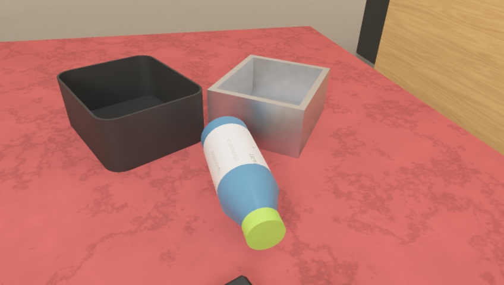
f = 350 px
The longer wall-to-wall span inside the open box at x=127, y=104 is 13.8 centimetres.
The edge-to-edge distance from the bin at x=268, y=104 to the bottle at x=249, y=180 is 1.4 centimetres.
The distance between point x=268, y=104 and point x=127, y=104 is 20.8 centimetres.
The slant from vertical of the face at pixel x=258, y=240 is 0 degrees.
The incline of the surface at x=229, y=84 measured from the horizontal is 90 degrees.
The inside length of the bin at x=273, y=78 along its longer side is 10.7 centimetres.
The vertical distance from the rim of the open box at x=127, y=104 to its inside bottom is 5.7 centimetres.
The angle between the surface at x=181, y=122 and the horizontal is 90 degrees.
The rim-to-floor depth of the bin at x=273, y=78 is 5.1 centimetres.
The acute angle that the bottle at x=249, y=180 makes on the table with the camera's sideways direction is 74 degrees.
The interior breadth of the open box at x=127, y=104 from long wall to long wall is 11.1 centimetres.
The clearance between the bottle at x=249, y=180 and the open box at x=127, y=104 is 3.0 centimetres.
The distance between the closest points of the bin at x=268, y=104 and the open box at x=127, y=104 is 0.5 centimetres.
